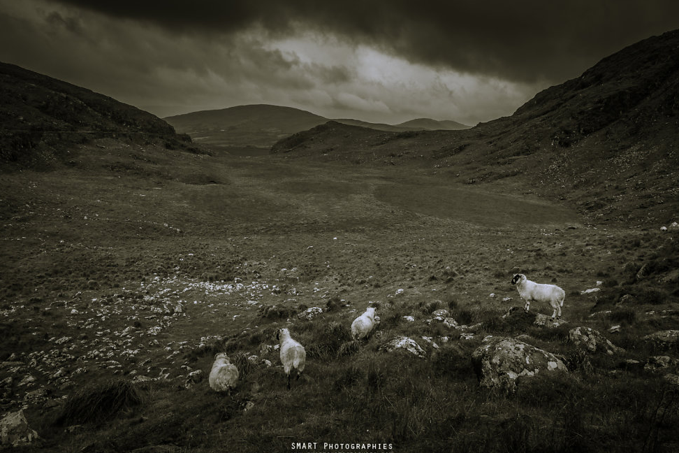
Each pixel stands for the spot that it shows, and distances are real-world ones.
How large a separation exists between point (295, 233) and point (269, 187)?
2851 centimetres

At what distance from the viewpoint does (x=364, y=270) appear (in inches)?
964

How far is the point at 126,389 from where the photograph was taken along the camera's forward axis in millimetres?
8413

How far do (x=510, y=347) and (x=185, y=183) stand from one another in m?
63.9

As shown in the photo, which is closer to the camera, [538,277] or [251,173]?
[538,277]

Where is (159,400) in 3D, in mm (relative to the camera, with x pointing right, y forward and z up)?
(-4994, 8510, -4821)

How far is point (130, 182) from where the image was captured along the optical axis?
54.5 metres

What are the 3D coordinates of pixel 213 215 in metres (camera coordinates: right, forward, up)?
(-18.03, 43.75, 1.55)

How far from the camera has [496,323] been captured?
10178 millimetres

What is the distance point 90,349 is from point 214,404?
9503 millimetres

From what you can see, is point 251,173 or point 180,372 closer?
point 180,372

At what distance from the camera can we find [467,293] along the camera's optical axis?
52.5ft

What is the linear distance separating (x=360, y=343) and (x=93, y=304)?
16.6m

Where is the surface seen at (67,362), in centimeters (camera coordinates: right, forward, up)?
(-1072, 1210, -535)

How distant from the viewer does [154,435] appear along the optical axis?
248 inches

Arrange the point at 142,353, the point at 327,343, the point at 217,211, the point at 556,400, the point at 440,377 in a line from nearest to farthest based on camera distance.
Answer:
the point at 556,400, the point at 440,377, the point at 327,343, the point at 142,353, the point at 217,211

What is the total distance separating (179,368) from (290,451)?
25.6 ft

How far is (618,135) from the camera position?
70.7m

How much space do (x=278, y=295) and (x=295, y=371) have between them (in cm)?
1272

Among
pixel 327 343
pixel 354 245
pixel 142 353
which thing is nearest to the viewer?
pixel 327 343

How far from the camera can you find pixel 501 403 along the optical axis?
228 inches

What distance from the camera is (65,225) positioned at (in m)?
32.4

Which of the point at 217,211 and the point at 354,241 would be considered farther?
the point at 217,211
